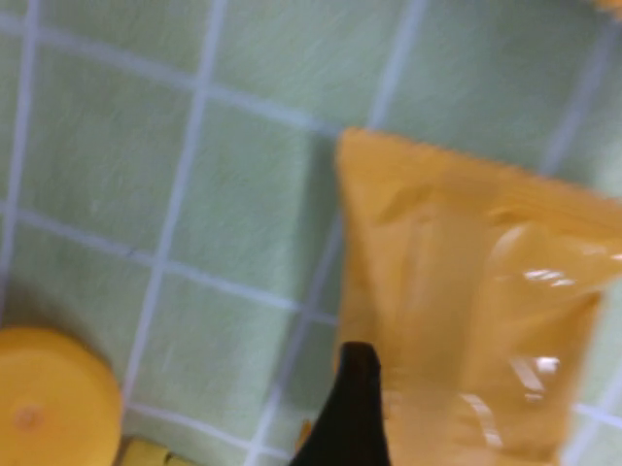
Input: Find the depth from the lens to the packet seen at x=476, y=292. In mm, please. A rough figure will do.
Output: 146 millimeters
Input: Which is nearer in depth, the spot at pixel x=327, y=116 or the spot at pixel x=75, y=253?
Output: The spot at pixel x=327, y=116
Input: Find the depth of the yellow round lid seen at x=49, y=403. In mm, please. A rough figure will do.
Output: 146 millimeters
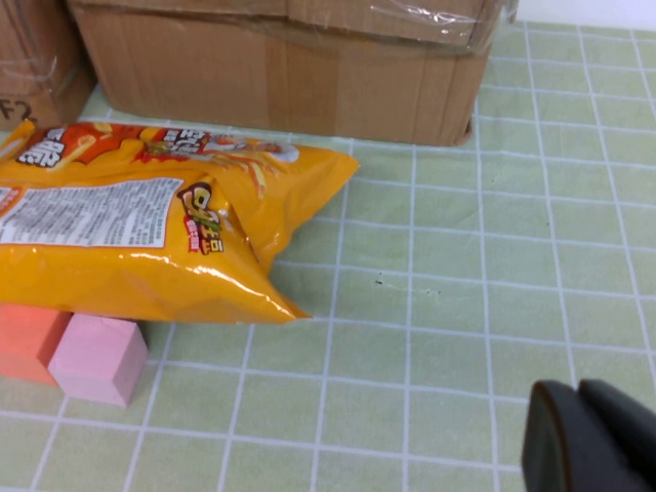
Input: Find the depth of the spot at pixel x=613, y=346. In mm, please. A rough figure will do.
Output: 373 millimeters
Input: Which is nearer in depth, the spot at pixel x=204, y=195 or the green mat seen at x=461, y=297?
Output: The spot at pixel x=204, y=195
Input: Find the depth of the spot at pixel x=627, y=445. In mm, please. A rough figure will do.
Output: 91 millimeters
